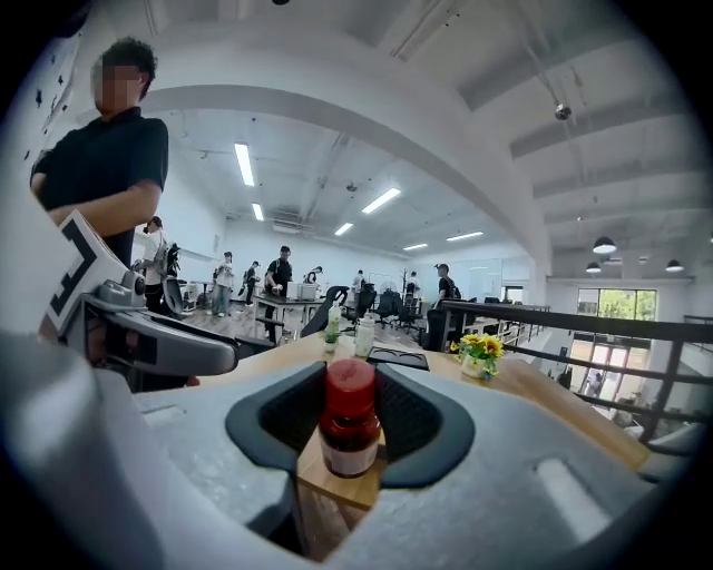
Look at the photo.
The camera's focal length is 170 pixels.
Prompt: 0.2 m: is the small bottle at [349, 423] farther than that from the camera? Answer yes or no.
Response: no

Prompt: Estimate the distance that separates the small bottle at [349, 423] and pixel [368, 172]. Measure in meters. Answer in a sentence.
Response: From the small bottle at [349, 423] to pixel [368, 172] it is 3.88 m.

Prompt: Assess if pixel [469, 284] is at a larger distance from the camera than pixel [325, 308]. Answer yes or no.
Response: yes

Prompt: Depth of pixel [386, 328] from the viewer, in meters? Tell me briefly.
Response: The depth at pixel [386, 328] is 4.24 m.

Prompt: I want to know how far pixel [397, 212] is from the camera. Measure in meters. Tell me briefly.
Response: The camera sees pixel [397, 212] at a depth of 4.65 m.

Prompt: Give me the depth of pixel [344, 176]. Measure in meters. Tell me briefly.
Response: The z-distance from the camera to pixel [344, 176] is 3.33 m.

